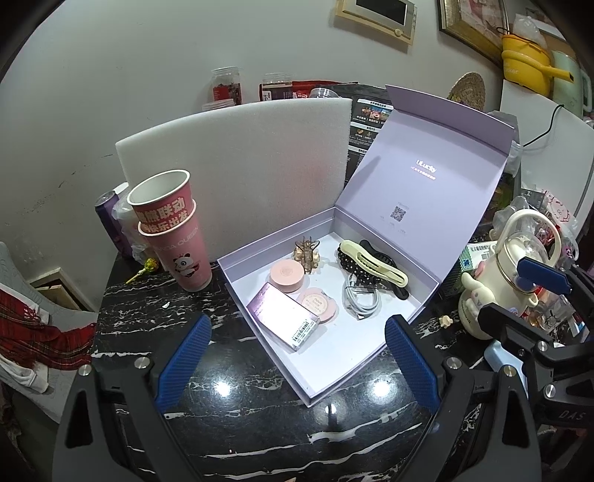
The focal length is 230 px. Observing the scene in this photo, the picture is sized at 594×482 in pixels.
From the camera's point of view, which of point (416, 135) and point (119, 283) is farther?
point (119, 283)

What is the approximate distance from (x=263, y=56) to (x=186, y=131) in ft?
0.988

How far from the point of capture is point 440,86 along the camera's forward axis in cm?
47.4

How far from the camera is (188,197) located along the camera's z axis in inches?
9.84

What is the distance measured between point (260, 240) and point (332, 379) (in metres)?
0.216

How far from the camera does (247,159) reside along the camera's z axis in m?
0.291

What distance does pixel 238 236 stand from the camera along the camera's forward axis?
1.200 feet

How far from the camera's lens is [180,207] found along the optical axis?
241mm

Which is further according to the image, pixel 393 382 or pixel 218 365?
pixel 218 365

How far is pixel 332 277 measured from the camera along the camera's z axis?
0.349m

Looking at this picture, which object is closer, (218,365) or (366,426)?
(366,426)

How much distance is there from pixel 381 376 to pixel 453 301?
18.2 cm

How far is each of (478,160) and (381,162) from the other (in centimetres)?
16.4

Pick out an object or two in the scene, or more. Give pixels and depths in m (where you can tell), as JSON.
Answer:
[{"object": "pink compact", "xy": [319, 304], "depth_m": 0.303}, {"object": "pink round case", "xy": [287, 274], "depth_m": 0.328}, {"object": "black clip", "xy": [401, 293], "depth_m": 0.313}, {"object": "coiled white cable", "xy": [362, 300]}, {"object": "cream hair clip", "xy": [375, 265], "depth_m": 0.312}, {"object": "dark marble table", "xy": [260, 426], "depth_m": 0.197}]

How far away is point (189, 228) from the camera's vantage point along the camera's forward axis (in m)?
0.267

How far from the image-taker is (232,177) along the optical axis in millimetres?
302

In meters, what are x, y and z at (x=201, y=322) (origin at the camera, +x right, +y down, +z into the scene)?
(-0.046, 0.034, 0.100)

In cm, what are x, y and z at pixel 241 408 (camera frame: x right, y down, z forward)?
(-6.4, 18.3, 21.4)
